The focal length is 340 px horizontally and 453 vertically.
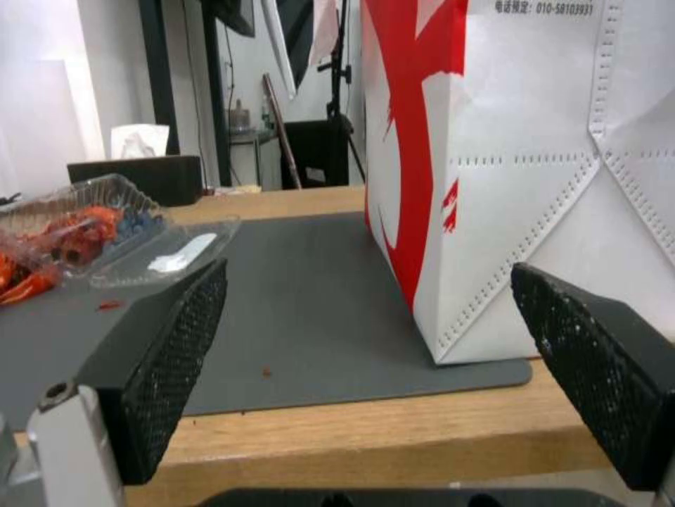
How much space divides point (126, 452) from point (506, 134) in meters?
0.202

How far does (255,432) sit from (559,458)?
0.549 feet

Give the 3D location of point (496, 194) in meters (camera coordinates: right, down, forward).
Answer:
(0.092, -0.026, 0.200)

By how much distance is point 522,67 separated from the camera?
0.186 metres

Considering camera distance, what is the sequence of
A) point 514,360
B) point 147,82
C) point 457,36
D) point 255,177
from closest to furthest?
point 457,36 → point 514,360 → point 147,82 → point 255,177

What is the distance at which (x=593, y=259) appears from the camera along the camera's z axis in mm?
213

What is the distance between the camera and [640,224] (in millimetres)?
210

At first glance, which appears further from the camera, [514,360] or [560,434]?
[514,360]

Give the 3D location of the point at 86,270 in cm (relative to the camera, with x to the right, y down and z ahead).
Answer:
(-28.7, 1.5, 38.6)

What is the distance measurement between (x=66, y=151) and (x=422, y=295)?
2.821 ft

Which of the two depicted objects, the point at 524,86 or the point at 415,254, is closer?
the point at 524,86

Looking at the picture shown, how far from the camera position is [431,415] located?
7.73 inches

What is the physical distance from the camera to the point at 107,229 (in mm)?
460

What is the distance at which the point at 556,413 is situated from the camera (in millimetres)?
189

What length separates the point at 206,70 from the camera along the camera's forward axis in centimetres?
134.2

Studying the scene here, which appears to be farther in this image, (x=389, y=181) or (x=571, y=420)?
(x=389, y=181)

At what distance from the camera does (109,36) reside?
31.72 inches

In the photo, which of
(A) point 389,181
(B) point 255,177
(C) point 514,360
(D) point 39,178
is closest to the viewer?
(C) point 514,360

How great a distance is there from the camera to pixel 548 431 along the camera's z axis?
180 mm

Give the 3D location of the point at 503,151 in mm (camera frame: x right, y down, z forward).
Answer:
(93, -44, 195)

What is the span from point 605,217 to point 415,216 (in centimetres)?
11.4

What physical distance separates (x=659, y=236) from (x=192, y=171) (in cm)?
76.1
